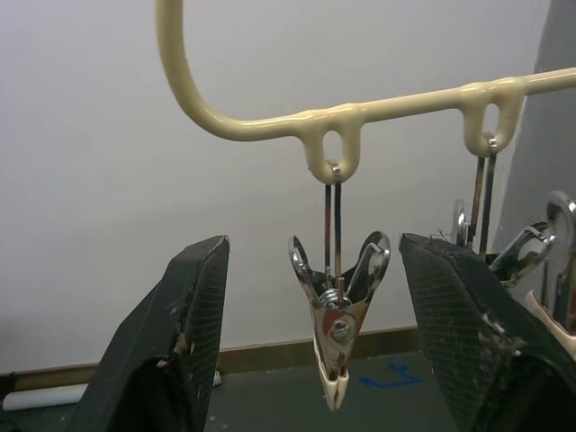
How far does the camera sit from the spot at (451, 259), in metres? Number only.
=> 0.077
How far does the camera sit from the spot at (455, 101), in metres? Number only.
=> 0.134
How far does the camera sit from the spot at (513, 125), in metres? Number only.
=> 0.135
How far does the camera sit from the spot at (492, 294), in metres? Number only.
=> 0.066
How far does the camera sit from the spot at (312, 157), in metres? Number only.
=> 0.133
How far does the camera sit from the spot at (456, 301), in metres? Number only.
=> 0.071
